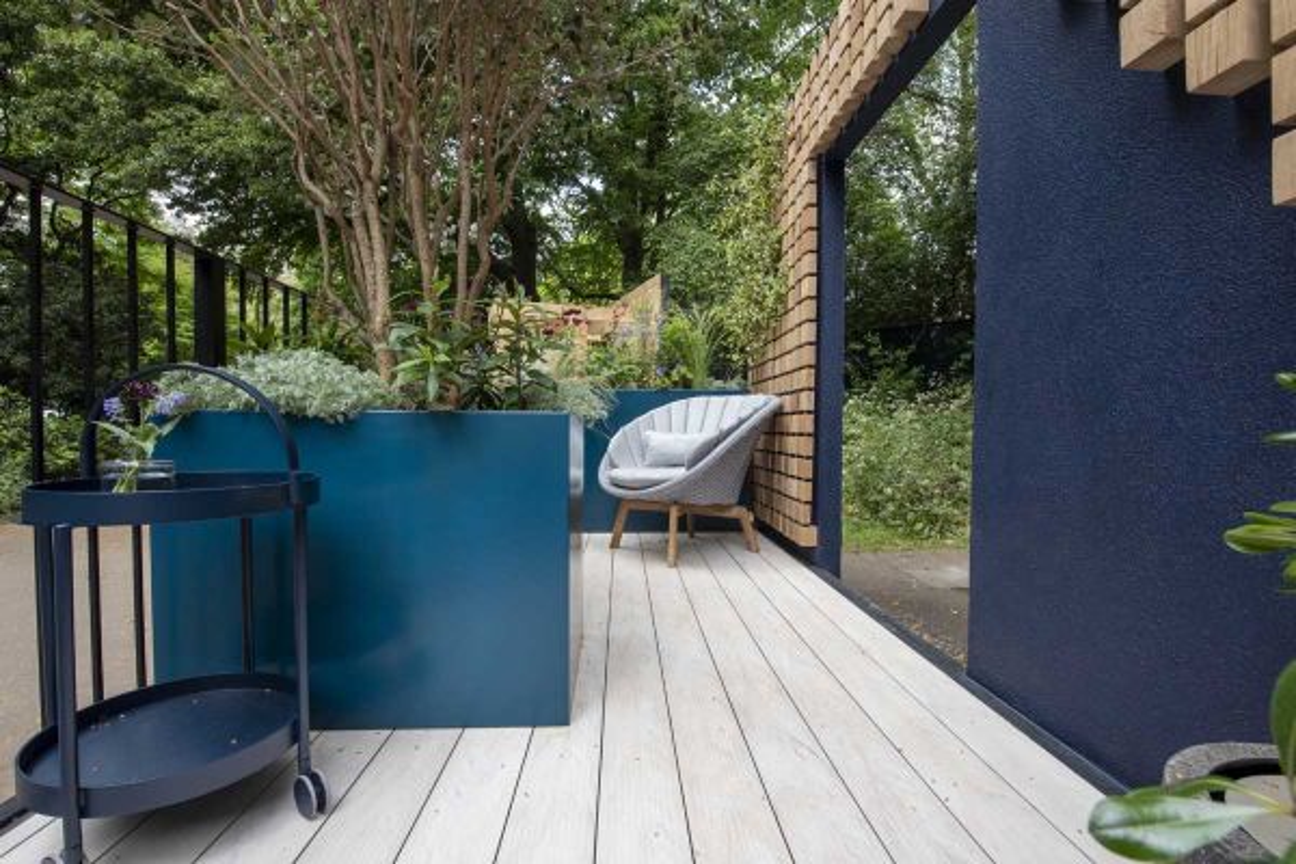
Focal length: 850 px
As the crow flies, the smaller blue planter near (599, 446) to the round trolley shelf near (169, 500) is 10 feet.
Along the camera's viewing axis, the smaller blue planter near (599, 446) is 14 feet out.
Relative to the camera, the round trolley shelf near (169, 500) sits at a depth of 4 feet.
